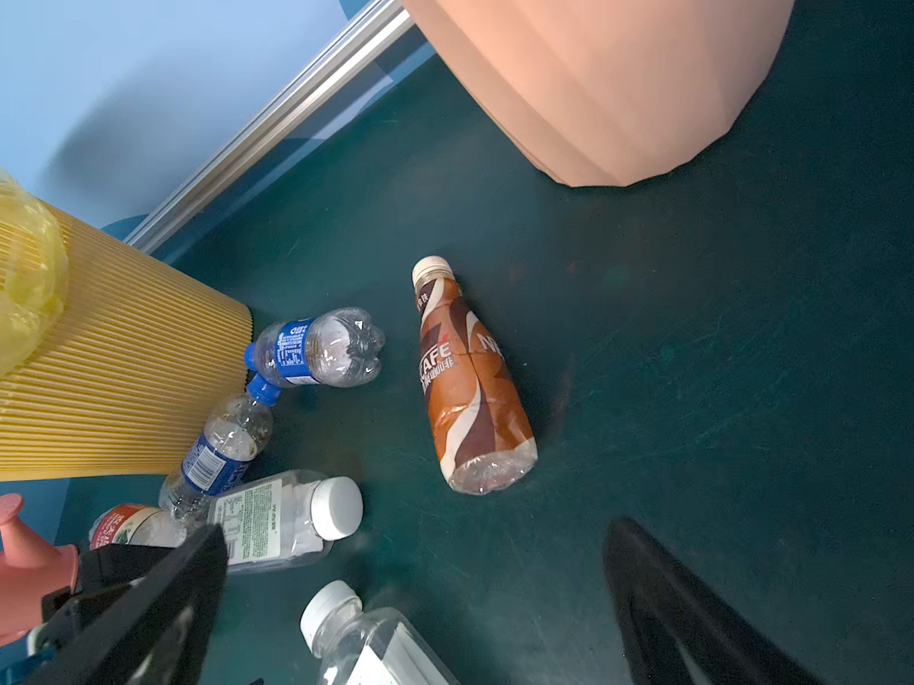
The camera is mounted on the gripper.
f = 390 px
From the camera's view, which side of the gripper, right or left, is opposite the side the red-label bottle at (122, 523) is on? Answer: right
Suppose the blue-label bottle at (317, 349) and the red-label bottle at (122, 523) swapped positions. From the camera's view, which side of the blue-label bottle at (317, 349) would the red-label bottle at (122, 523) sit on, left or right? Answer: right
Which half of the photo would you search to find the blue-label bottle at (317, 349), left or right? Answer: left
Sorting detections by x descending, would the bin at (94, 372) come before or after an object sitting exactly at the image centre? Answer: after
Which of the white-cap bottle at (281, 523) or the brown bottle at (471, 386) would a wiper moving upward from the image's bottom border reach sooner? Answer: the white-cap bottle
